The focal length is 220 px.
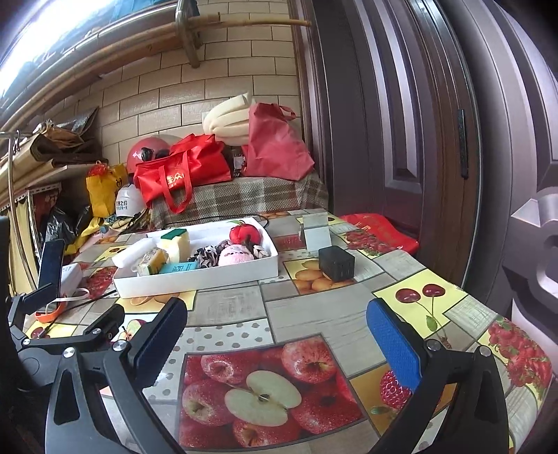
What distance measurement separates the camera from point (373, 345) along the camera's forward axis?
195mm

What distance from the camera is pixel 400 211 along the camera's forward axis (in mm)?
686

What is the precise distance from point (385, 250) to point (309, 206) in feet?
1.564

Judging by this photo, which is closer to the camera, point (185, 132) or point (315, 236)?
point (315, 236)

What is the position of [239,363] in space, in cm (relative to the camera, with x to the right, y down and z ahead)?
(-4.0, 13.4, 19.7)

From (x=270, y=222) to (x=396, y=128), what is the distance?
0.570m

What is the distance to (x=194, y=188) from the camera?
78.2 cm

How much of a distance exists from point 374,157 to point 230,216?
0.640m

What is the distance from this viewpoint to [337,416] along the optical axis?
12.7 centimetres

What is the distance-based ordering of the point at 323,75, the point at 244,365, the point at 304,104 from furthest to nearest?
the point at 304,104
the point at 323,75
the point at 244,365

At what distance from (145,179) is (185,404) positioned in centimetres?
82.9

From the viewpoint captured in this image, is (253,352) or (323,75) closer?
(253,352)

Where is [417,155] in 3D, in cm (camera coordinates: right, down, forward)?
(45.4, -26.1, 55.2)

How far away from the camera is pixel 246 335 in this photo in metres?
0.238

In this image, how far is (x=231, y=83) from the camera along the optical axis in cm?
95.2

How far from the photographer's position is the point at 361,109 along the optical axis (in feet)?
2.489

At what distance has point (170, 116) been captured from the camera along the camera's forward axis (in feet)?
3.085
